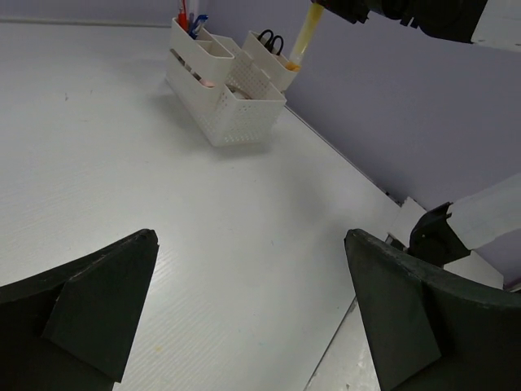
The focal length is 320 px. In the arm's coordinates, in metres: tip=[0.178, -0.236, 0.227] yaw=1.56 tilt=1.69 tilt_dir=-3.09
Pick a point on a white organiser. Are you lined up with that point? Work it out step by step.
White organiser: at (208, 60)
Where the gripper would land if lowered vertically: (152, 377)
Gap right in the image: about -0.042 m (measured in the arm's xy plane; from this camera angle, the point appears right of the landing spot)
Gap up in the image: about 0.379 m
Image right, in the arm's axes = (cos(yaw), sin(yaw)) = (cos(1.56), sin(1.56)) = (0.011, 1.000)
Image up, in the arm's axes = (-sin(yaw), cos(yaw)) = (-1.000, 0.011)
Move = gap right * image right + gap up * image up = -0.042 * (0.011, 1.000) + 0.379 * (-1.000, 0.011) = (-0.379, -0.038) m
Target = tip + move = (0.178, -0.236) + (-0.379, -0.038) = (-0.201, -0.274) m
Length of the move = sqrt((-0.379)^2 + (-0.038)^2) = 0.381 m
Lined up (within 0.02 m)? 0.381 >= 0.02, so no
